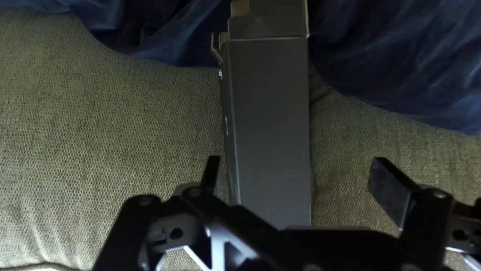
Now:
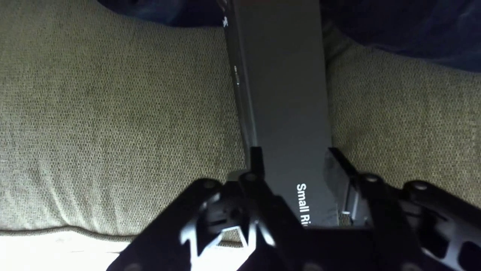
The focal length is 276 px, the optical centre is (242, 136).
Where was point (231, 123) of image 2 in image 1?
[224, 162]
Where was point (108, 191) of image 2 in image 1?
[96, 228]
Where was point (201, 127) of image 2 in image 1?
[194, 165]
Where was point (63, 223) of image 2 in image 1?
[41, 260]
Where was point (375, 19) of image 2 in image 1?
[358, 78]
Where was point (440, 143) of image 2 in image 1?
hidden
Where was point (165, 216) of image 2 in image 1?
on the gripper
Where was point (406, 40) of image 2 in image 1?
[383, 98]
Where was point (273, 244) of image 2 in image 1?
on the gripper
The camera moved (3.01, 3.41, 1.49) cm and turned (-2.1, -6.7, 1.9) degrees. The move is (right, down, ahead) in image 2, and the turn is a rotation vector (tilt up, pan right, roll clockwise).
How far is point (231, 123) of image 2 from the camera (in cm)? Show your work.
Match in image 1: (224, 162)
Lens distortion: small
Corrected for the turn = (224, 162) rotated by (2.1, 6.7, -1.9) degrees = (257, 152)
Disparity in y = 152 - 123 = 29 px
Pixels from centre = 152 - 136 = 16 px
Depth = (focal length × move down - pixels from centre × move ahead) / disparity = (276 × 3.41 - 16 × 1.49) / 29 = (941.16 - 23.84) / 29 = 917.32 / 29 = 31.6 cm
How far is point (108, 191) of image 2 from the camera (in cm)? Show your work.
Match in image 1: (96, 228)
Lens distortion: small
Corrected for the turn = (96, 228) rotated by (2.1, 6.7, -1.9) degrees = (139, 216)
Disparity in x = 139 - 108 = 31 px
Pixels from centre = 139 - 242 = -103 px
Depth = (focal length × move right - pixels from centre × move ahead) / disparity = (276 × 3.01 - (-103) × 1.49) / 31 = (830.76 - (-153.47)) / 31 = 984.23 / 31 = 31.7 cm
